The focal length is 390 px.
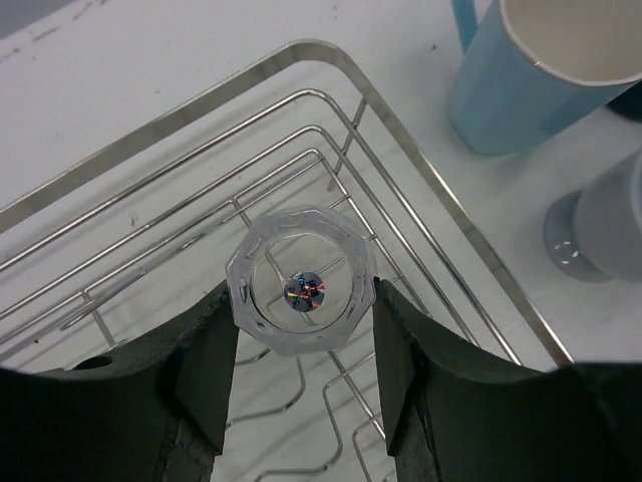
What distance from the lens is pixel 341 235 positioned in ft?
0.491

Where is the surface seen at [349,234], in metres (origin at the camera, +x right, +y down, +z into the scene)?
(0.008, -0.004, 0.150)

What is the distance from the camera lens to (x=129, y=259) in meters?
0.268

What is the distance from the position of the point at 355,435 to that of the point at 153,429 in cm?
20.3

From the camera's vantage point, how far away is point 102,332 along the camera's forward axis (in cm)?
26.0

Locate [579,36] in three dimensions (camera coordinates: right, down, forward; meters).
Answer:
(0.138, -0.114, 0.212)

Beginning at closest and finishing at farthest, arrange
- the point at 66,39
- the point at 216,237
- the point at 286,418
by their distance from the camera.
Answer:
the point at 286,418
the point at 216,237
the point at 66,39

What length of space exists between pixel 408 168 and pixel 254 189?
11.1 centimetres

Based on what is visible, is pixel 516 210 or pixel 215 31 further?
pixel 215 31

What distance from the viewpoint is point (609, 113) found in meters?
0.291

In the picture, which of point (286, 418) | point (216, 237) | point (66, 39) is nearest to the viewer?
point (286, 418)

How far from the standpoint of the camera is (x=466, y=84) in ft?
0.771

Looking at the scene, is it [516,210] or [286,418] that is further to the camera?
[516,210]

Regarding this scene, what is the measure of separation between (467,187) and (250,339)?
0.607 feet

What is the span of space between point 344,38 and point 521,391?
0.308 meters

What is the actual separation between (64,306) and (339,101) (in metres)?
0.241

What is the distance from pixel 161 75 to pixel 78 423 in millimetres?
301

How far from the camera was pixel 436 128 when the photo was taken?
28.7cm

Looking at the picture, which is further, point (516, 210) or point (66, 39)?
point (66, 39)

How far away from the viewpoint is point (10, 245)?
0.270m

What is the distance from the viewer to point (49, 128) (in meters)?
0.286

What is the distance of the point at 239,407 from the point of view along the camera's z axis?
252mm

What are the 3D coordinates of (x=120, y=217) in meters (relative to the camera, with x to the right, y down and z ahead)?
(-0.146, -0.019, 0.274)
